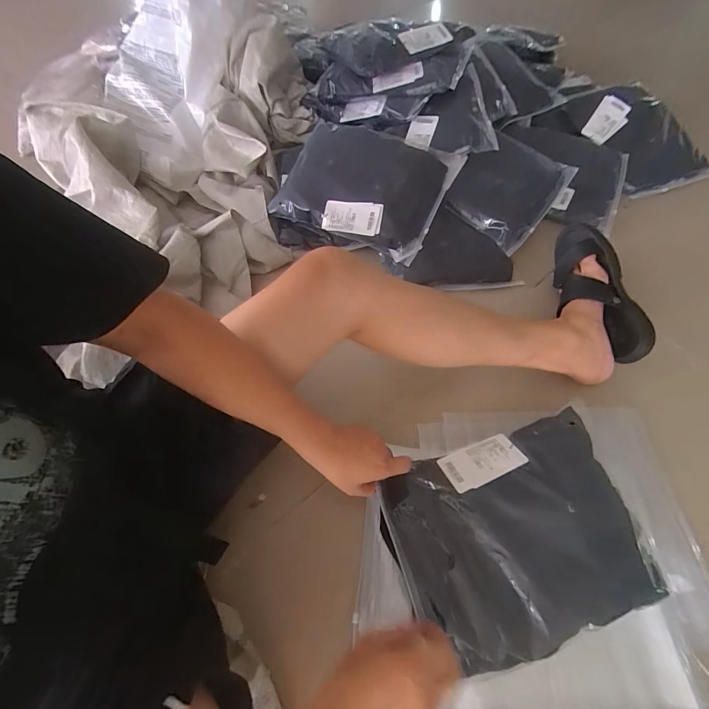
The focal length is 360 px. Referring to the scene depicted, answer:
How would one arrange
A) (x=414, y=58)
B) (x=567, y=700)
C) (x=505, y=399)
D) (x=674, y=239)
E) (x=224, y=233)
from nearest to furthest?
1. (x=567, y=700)
2. (x=505, y=399)
3. (x=224, y=233)
4. (x=414, y=58)
5. (x=674, y=239)

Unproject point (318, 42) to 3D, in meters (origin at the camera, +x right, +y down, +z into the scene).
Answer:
(-0.098, -0.854, 0.992)

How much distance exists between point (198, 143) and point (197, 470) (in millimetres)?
821

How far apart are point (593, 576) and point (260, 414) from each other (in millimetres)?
479

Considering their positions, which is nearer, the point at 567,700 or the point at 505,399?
the point at 567,700

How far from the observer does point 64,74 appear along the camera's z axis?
107.9 centimetres

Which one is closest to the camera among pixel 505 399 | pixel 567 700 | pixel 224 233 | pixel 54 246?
pixel 54 246

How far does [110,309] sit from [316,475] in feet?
1.25

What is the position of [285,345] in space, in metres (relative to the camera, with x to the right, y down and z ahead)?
(-0.104, -0.013, 0.545)

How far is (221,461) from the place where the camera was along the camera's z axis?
0.50 meters

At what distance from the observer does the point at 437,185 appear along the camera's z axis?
78.1 centimetres

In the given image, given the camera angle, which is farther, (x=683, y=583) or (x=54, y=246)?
(x=683, y=583)

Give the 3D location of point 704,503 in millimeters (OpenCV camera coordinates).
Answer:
(775, 331, 803)

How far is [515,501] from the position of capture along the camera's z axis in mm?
515

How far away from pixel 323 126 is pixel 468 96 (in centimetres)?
36.6

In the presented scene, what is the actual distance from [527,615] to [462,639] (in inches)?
3.42

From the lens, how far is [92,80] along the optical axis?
1.06 metres

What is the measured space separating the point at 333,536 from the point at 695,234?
1.31m

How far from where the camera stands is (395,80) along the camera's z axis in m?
0.89

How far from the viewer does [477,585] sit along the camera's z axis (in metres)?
0.47

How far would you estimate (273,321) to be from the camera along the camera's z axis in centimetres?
52.7

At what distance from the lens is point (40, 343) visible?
315mm
